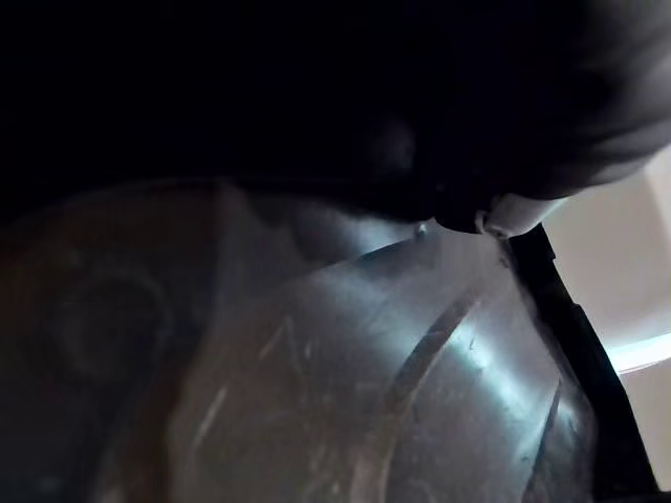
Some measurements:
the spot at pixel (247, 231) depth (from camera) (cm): 7.8
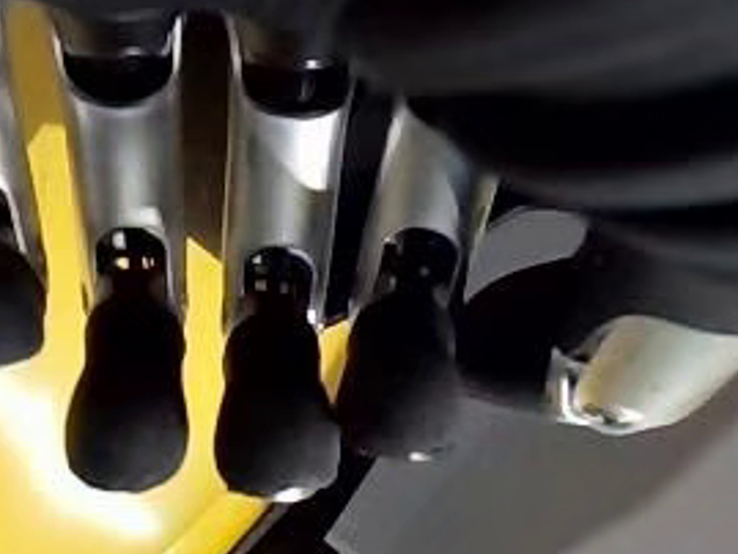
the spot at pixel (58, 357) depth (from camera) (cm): 22.3
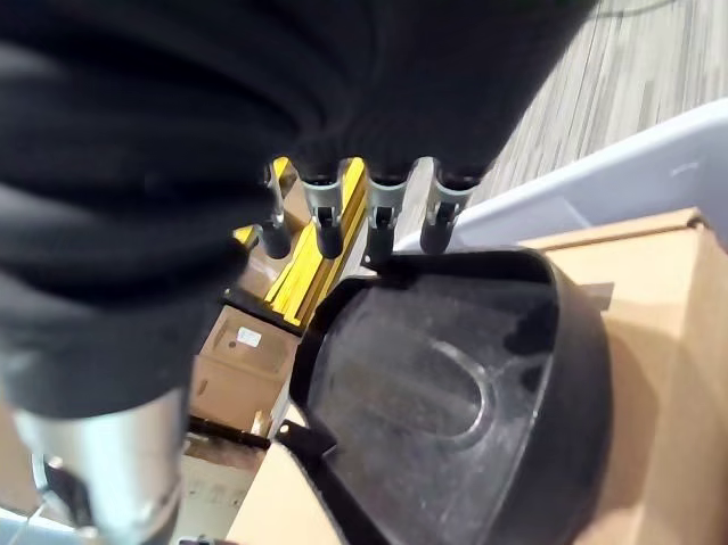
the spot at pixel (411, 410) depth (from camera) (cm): 17.7
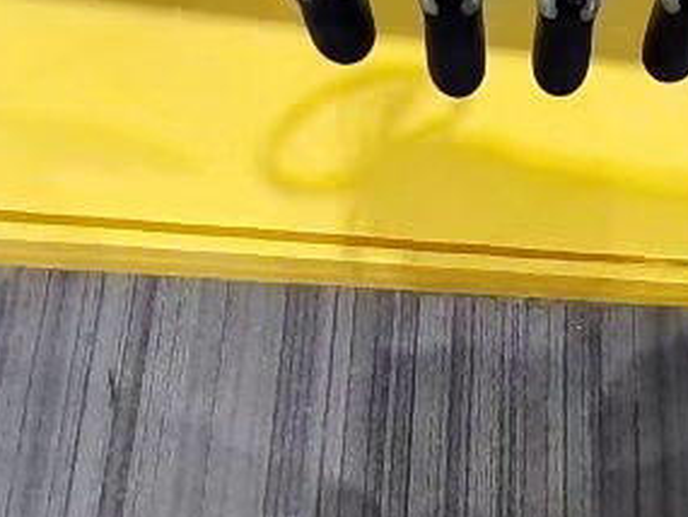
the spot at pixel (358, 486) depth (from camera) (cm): 58.9
